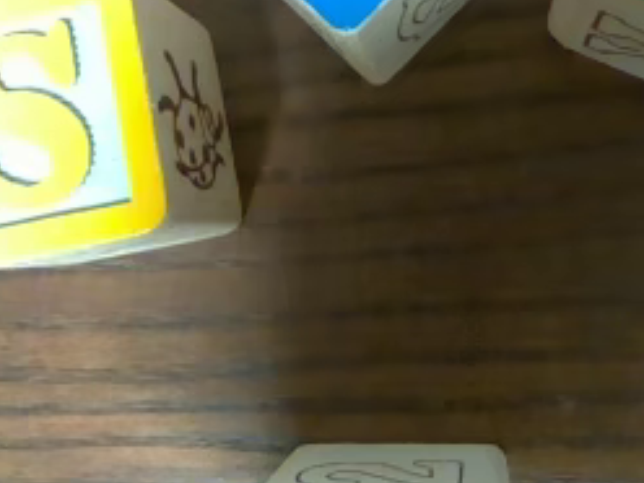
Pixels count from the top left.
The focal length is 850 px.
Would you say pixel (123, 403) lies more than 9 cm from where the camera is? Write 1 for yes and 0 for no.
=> 1
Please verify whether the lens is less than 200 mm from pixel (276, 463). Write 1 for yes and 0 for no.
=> 1
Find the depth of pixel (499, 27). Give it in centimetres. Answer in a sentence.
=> The range from the camera to pixel (499, 27) is 11.5 cm.
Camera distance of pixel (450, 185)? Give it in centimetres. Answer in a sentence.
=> The camera sees pixel (450, 185) at a depth of 11.6 cm.
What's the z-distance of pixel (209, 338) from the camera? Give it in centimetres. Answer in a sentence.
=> The estimated depth of pixel (209, 338) from the camera is 12.3 cm.
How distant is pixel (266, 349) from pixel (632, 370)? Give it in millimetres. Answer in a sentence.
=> From pixel (632, 370) to pixel (266, 349) it is 51 mm.
